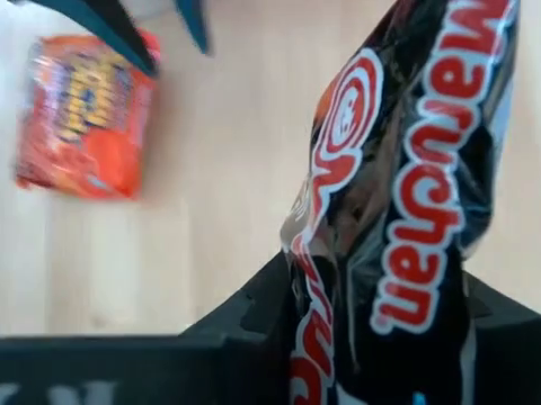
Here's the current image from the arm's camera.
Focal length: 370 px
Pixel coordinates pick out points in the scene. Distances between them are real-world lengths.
[request] Please estimate how far the spot at (266, 48) lies from the spot at (201, 344).
[reply] I'd say 0.313 m.
[request] What distance separates the spot at (201, 344) from the camera?
[reply] 0.036 m from the camera.
[request] Find which of the spot at (352, 198) and the spot at (293, 88) lies farther from the camera.
[reply] The spot at (293, 88) is further.
